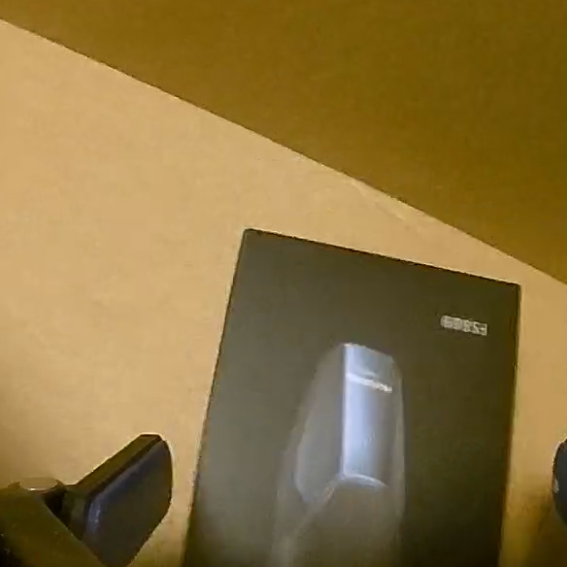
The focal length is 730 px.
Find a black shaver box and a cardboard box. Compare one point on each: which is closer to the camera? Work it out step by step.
Black shaver box: at (356, 427), depth ≈ 17.9 cm
Cardboard box: at (135, 29), depth ≈ 23.0 cm
Compare the depths: 17.9 < 23.0
Closer: black shaver box
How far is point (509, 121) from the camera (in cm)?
20.2
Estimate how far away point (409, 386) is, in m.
0.187
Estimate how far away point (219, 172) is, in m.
0.250
